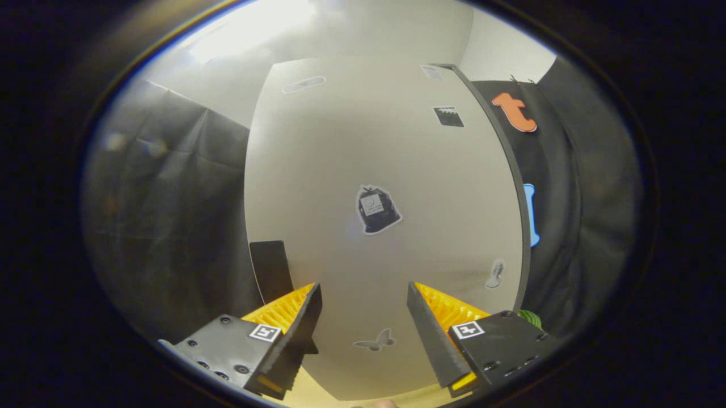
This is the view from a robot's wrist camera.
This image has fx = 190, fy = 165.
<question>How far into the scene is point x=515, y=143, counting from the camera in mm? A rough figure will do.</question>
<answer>592</answer>
